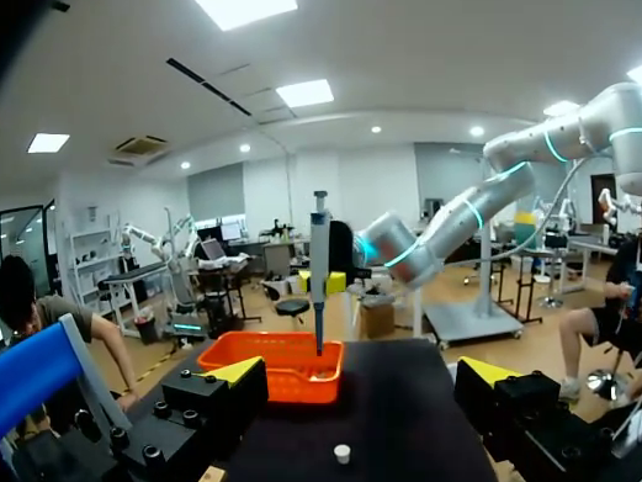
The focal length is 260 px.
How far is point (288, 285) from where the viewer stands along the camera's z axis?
3.749 meters

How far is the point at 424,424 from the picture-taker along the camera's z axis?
0.324m

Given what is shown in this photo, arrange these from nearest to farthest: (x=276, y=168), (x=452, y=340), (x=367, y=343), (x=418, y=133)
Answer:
(x=367, y=343) < (x=452, y=340) < (x=418, y=133) < (x=276, y=168)

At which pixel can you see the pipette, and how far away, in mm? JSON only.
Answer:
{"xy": [319, 265], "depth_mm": 335}

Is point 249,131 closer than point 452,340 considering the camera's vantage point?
No

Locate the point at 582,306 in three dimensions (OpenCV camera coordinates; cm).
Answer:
(299.6, 68.8, 181.4)

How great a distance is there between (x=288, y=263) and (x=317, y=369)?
344.4cm

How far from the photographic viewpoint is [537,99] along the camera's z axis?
2231 millimetres

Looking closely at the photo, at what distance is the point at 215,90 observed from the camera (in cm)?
238.2

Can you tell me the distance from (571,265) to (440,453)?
4665mm

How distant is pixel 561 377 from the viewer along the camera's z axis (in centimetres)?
99.3

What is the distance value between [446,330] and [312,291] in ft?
6.499

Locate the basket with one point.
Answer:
(271, 365)

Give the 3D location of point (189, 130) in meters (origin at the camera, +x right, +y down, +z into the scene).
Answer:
(-1.996, -1.660, 3.292)

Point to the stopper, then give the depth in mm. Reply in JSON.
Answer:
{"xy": [341, 455], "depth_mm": 268}

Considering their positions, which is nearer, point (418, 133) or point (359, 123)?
point (359, 123)

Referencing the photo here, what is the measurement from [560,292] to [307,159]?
16.272ft

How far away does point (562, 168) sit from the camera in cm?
418.2

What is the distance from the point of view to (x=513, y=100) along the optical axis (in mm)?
2509

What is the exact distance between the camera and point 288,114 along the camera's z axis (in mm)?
3468
